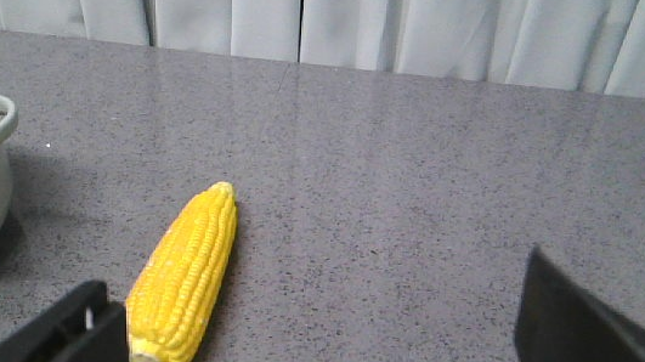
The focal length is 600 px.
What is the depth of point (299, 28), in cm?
76.6
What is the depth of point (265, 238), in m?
0.478
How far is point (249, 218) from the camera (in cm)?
50.0
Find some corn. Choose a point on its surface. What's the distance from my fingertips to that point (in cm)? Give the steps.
Where the fingertips would meet: at (322, 319), depth ≈ 11.7 cm
Corn: at (169, 305), depth ≈ 35.0 cm
Ahead = object depth − fingertip depth = 35.0 − 11.7 = 23.3 cm
Right of the fingertips ≈ -8.3 cm
Down from the fingertips ≈ 5.6 cm
Distance = √(ahead² + right² + down²) = √(23.3² + (-8.3)² + 5.6²) = 25.4 cm
